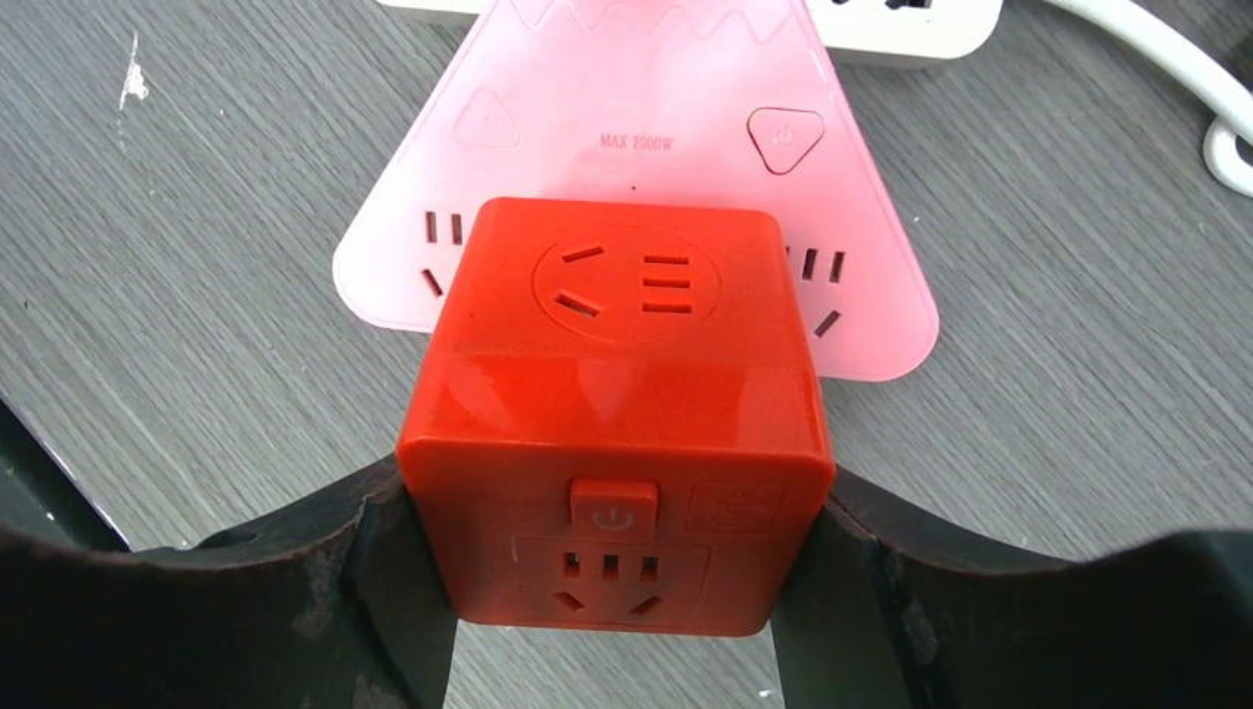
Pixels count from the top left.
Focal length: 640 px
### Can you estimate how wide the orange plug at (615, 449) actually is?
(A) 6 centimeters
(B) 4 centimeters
A

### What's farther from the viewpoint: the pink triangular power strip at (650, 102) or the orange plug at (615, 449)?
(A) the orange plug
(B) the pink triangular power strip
B

